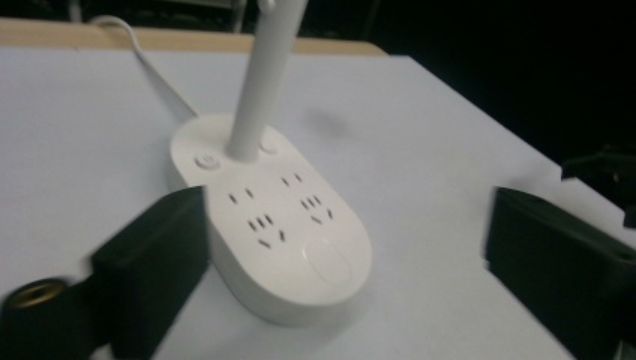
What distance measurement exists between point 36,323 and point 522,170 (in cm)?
58.1

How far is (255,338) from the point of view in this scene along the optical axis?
0.182 metres

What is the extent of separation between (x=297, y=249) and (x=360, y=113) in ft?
0.902

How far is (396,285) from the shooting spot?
0.246m

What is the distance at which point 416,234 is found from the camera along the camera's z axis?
0.977 feet

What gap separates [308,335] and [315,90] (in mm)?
316

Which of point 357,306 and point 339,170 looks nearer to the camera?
point 357,306

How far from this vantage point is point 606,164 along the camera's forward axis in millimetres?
353

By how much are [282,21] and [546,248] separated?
6.22 inches

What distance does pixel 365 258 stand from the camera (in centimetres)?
21.4

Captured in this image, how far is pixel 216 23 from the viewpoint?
1499mm

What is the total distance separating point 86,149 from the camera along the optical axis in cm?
23.1

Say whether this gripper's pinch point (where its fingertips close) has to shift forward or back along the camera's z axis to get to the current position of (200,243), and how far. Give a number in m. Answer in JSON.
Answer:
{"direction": "back", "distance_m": 0.032}

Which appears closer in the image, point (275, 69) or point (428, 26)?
point (275, 69)

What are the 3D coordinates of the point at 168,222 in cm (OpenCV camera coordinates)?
(-3.1, 0.9, 6.8)

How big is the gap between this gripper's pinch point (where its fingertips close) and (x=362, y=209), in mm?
186

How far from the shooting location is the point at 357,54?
2.073ft

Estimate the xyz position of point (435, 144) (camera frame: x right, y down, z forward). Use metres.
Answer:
(0.165, -0.048, 0.449)

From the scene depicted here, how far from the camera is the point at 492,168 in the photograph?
46.2 centimetres

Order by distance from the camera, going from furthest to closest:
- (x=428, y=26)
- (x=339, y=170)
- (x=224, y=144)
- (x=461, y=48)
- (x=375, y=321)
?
(x=428, y=26), (x=461, y=48), (x=339, y=170), (x=224, y=144), (x=375, y=321)

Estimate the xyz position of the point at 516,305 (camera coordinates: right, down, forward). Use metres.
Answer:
(0.174, 0.110, 0.280)

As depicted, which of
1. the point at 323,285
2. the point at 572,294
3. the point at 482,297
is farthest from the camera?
the point at 482,297

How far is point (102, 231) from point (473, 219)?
1.106ft

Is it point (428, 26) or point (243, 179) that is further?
point (428, 26)

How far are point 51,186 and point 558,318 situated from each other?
0.257 m

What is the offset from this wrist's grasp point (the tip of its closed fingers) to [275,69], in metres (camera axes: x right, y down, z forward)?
(-0.035, -0.072, 0.079)

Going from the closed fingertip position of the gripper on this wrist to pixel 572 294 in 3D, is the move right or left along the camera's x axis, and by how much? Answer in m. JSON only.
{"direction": "right", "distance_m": 0.041}
